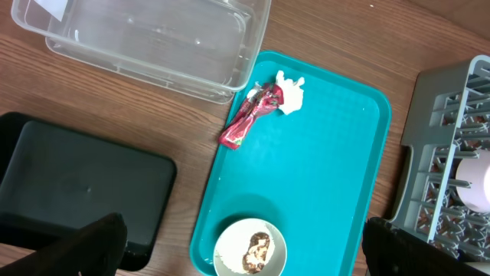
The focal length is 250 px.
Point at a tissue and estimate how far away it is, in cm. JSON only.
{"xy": [291, 95], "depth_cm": 43.8}
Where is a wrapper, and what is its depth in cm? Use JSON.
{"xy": [249, 116], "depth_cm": 41.6}
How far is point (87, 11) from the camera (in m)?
0.421
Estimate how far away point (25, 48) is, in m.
0.405
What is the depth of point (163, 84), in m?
0.430
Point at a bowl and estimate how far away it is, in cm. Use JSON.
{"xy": [250, 248], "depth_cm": 42.6}
